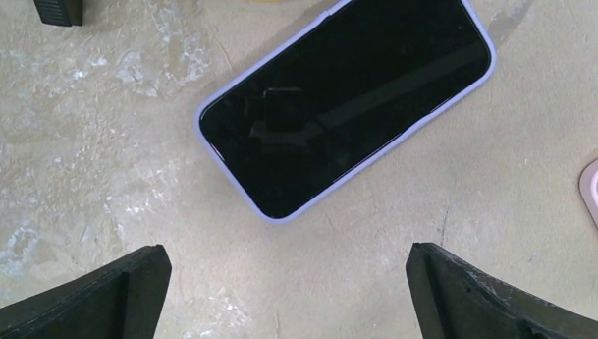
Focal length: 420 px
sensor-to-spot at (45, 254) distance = 229 millimeters
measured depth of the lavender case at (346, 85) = 214 millimeters
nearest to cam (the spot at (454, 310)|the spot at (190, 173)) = The spot at (454, 310)
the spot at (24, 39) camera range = 213 millimeters
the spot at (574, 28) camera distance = 228 millimeters
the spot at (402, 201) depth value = 237 millimeters
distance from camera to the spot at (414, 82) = 216 millimeters
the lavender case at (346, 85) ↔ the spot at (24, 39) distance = 161 millimeters
